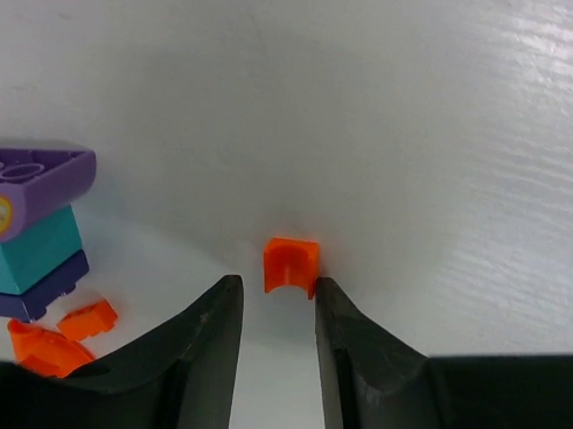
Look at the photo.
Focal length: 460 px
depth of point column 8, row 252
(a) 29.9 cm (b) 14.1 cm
b
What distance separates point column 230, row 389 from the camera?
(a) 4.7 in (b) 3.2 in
a
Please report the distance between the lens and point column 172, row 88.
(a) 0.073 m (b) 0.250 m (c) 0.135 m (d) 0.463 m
c
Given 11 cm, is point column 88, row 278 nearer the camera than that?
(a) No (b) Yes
a
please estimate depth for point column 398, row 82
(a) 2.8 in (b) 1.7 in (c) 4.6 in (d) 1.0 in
c
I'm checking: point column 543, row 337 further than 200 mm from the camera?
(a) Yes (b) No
b
